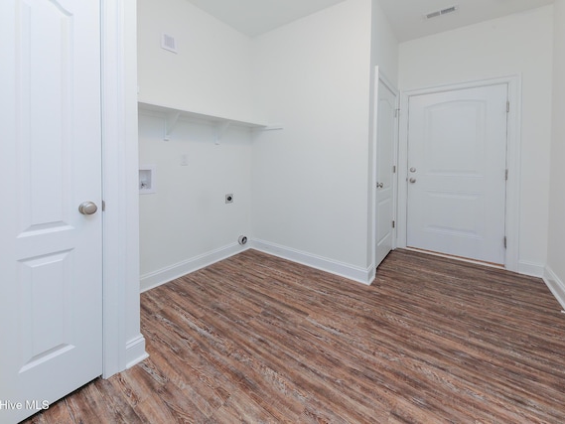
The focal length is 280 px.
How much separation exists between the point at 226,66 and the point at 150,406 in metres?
3.11

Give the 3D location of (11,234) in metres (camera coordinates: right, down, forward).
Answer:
(-1.10, 0.09, 1.09)

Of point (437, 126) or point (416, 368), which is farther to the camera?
point (437, 126)

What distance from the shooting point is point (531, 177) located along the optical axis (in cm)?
287

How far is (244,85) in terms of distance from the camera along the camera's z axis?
3329mm

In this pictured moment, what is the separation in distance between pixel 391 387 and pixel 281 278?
1.45 metres

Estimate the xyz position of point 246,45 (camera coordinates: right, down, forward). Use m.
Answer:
(-0.44, -2.01, 3.31)

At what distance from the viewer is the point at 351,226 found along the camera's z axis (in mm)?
2777

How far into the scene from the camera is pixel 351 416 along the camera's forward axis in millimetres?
1255

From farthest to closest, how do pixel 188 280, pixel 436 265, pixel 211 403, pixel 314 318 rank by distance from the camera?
pixel 436 265
pixel 188 280
pixel 314 318
pixel 211 403

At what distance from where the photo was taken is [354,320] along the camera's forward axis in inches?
80.4

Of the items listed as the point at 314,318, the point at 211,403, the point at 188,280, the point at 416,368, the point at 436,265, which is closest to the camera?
the point at 211,403

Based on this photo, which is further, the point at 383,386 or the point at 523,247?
the point at 523,247

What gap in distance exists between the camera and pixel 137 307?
154cm

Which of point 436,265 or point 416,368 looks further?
point 436,265

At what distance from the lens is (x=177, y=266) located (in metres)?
2.68

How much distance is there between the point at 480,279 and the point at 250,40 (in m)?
3.68

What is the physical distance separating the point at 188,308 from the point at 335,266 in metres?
1.50

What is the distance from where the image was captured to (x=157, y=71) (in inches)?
94.2

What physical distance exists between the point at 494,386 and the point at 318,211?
76.5 inches

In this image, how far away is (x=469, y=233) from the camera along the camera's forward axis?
10.8 ft

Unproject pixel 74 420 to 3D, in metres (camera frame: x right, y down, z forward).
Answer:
(-0.92, 0.92, 1.20)

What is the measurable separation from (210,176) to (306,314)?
1747mm
